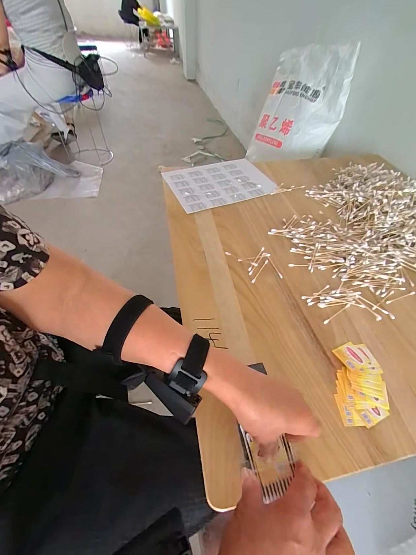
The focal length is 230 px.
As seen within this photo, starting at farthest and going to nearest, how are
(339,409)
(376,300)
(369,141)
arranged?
(369,141), (376,300), (339,409)

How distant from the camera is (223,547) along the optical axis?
189 mm

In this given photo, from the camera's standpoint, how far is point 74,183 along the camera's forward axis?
1.587 meters

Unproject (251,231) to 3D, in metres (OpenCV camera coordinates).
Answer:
(0.103, -0.109, 0.539)

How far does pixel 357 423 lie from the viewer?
30.8 cm

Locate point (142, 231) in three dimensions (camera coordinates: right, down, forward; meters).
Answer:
(-0.349, -0.248, 1.226)

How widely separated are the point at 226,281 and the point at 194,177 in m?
0.385

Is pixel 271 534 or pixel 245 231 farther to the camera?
pixel 245 231

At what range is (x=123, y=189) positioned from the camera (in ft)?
5.181

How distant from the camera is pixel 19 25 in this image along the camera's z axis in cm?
115.3

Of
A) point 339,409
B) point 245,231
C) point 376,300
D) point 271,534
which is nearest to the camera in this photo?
point 271,534

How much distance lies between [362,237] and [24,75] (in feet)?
6.247

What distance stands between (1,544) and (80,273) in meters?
0.261

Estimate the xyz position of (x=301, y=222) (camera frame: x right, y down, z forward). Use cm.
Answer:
(22.4, -13.3, 55.2)

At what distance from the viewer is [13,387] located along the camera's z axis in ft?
0.651

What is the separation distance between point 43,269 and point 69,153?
2.254m

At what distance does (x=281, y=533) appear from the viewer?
0.188 metres

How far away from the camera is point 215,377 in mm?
236

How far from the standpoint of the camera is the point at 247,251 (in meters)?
0.493

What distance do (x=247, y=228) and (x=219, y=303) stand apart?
0.223 metres

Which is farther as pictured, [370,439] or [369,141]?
[369,141]

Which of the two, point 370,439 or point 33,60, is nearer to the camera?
point 370,439

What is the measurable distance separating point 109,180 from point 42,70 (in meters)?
0.622
